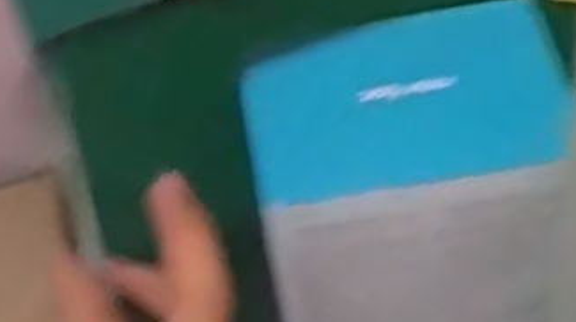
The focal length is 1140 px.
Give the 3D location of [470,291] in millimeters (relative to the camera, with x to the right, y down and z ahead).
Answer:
(87, 62, 541)

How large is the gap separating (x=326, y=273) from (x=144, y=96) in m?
0.38

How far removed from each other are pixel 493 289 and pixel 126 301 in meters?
0.19

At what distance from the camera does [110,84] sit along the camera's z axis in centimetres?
86.3

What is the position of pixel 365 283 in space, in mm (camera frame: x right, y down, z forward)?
(36, 57, 530)

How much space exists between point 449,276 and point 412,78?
98mm

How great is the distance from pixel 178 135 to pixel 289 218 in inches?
14.51

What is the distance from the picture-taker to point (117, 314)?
42.7 centimetres

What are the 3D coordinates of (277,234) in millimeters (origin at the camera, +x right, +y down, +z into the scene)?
(-5, 33, 507)

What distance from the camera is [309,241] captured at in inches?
20.08

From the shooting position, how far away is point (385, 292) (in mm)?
535

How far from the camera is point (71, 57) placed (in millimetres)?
868

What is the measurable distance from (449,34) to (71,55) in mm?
388

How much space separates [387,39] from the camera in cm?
56.5

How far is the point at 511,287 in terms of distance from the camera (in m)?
0.54

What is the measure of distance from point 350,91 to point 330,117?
0.055ft

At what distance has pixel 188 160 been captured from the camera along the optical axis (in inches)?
33.27

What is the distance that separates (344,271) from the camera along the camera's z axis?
52.3cm
